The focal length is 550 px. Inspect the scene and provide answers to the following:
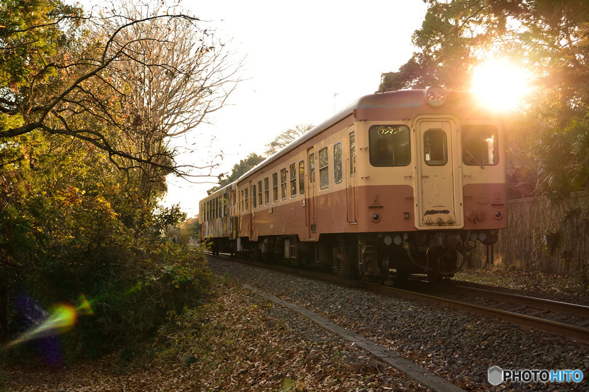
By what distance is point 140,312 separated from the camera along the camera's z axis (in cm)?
1075

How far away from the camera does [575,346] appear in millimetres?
5062

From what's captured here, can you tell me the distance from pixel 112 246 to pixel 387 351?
307 inches

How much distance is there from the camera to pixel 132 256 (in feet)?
38.9

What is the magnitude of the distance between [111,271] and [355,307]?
5.99 metres

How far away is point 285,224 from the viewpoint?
44.6ft

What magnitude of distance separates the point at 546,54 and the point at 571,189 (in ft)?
18.0

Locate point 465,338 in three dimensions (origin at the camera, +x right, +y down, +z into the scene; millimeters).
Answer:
(1764, 1467, 5668)

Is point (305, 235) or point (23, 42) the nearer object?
point (23, 42)

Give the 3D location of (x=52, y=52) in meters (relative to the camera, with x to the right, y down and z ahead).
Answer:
(-4.43, -2.64, 10.08)

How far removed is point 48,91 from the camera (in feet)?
36.3

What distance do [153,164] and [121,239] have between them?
4.31 meters

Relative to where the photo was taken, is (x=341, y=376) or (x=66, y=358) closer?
(x=341, y=376)

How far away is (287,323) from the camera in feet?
24.4

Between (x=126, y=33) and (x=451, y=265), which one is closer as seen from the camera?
(x=451, y=265)

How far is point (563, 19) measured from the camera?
35.6 feet

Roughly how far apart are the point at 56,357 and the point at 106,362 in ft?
9.93

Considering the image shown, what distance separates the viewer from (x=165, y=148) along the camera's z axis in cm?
1552

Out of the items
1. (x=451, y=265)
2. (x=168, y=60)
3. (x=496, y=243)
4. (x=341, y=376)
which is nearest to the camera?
(x=341, y=376)

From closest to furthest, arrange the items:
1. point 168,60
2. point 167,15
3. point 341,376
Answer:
point 341,376
point 167,15
point 168,60

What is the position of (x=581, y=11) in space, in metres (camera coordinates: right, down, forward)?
(4.60, -2.97, 8.83)

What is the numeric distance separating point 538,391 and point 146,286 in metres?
8.35

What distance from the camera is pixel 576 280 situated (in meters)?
10.3
